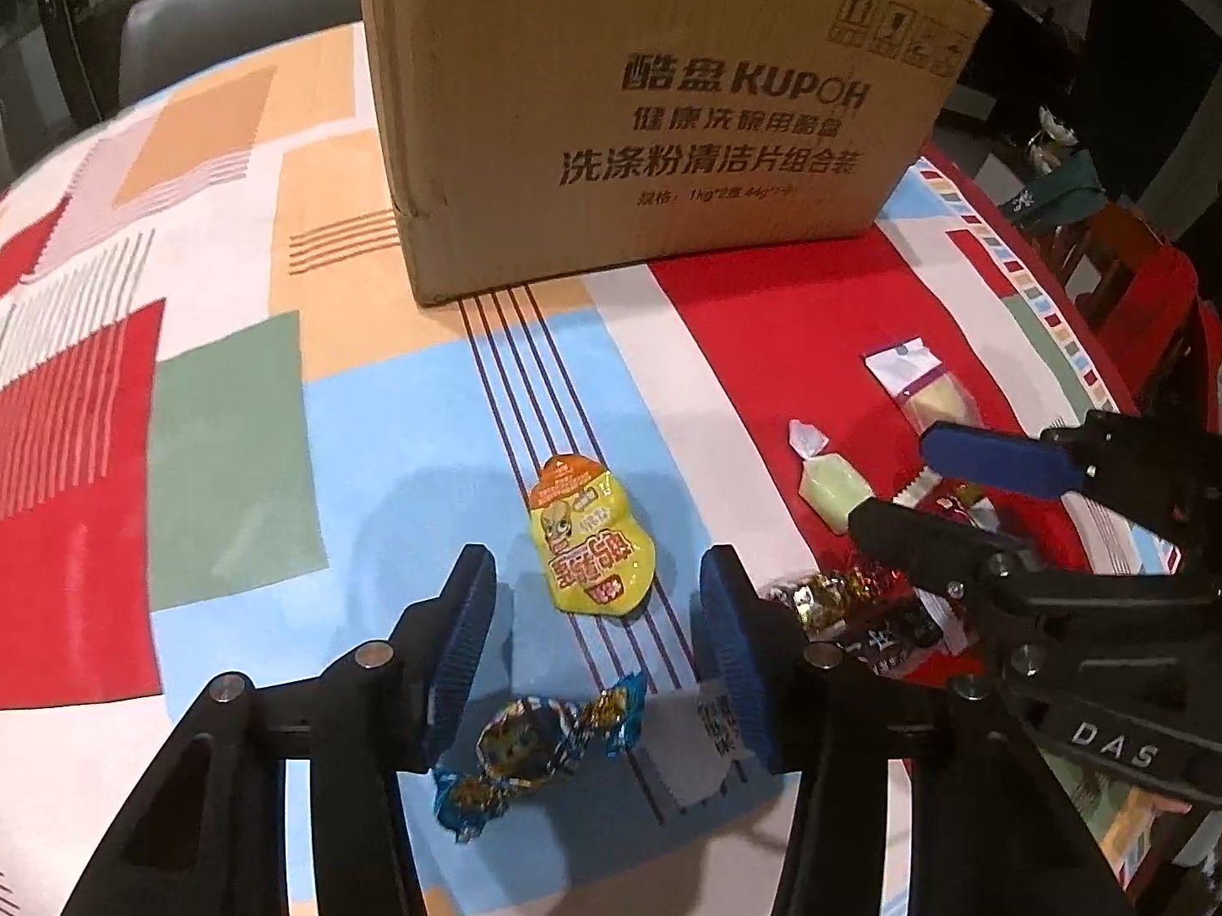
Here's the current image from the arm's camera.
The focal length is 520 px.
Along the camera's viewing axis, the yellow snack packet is 5.1 inches out.
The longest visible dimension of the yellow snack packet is 1.8 inches.
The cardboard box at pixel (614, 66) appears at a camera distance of 4.7 inches.
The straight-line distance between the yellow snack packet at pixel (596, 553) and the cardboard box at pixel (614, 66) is 5.2 inches.
